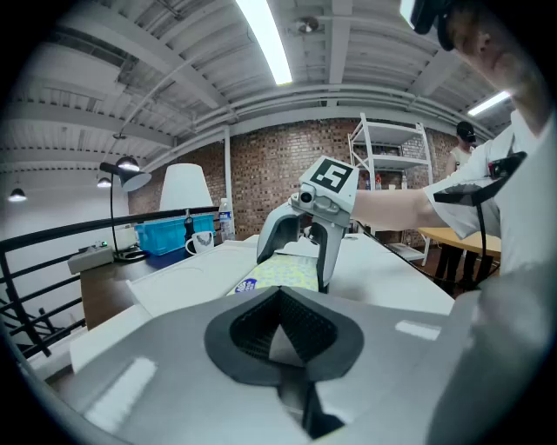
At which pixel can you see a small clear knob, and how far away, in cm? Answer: The camera can't see the small clear knob from here.
Ranking the blue bin and the point at (315,167) by distance from the camera, which comes out farther? Reply in plain English. Answer: It would be the blue bin.
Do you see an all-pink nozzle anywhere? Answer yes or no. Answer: No
please estimate depth for the point at (379,259)
Reply in plain English. Answer: The camera is 32.1 cm from the point at (379,259).
